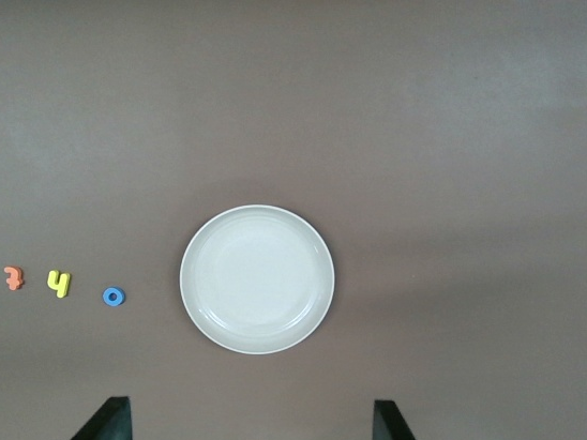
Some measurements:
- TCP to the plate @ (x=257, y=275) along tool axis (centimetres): 39
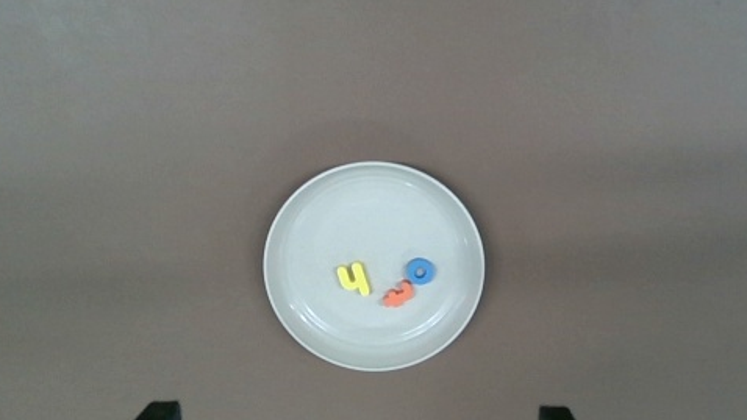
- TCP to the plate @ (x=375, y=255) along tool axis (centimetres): 40
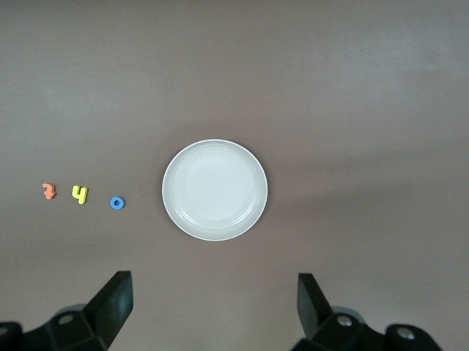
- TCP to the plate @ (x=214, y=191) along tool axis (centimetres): 39
